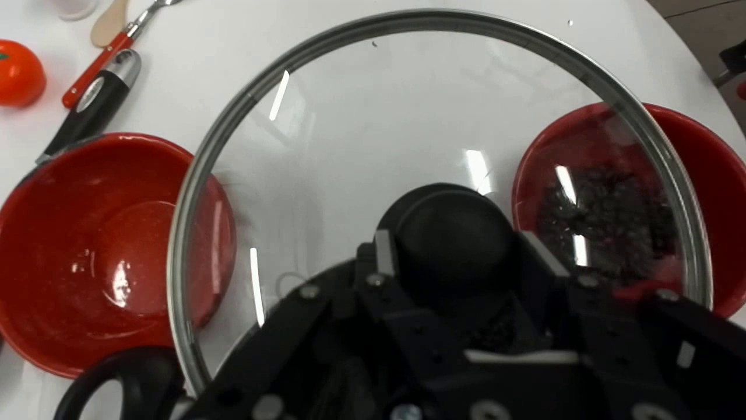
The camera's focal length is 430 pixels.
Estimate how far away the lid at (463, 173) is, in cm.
21.4
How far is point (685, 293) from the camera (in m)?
0.21
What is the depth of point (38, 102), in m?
0.40
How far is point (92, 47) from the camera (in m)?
0.42
